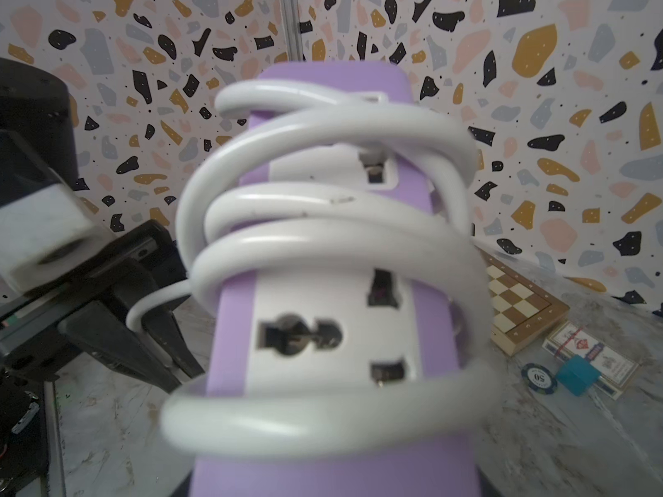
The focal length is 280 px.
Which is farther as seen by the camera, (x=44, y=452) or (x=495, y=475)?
(x=44, y=452)

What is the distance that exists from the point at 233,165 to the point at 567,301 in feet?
1.908

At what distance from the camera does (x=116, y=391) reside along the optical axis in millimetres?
410

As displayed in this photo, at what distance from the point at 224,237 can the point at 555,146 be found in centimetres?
57.9

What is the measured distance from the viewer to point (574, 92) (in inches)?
16.16

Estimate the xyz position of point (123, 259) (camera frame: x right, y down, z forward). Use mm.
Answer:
(-128, 6, 173)

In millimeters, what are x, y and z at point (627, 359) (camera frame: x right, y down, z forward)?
(387, 136, 358)

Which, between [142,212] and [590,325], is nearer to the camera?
[590,325]

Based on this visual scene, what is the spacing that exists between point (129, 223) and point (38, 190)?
68.2cm

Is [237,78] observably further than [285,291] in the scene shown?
Yes

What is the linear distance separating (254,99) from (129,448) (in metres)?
0.450

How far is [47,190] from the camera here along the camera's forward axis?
0.109 m

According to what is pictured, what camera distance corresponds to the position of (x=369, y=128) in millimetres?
57

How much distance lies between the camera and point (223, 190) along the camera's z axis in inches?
2.45

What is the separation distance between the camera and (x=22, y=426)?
14.46 inches

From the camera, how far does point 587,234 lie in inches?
18.44

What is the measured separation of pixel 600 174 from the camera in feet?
1.392

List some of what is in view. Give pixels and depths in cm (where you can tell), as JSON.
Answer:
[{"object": "white cord", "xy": [331, 241]}, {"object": "lavender power strip", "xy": [322, 335], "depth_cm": 5.5}]
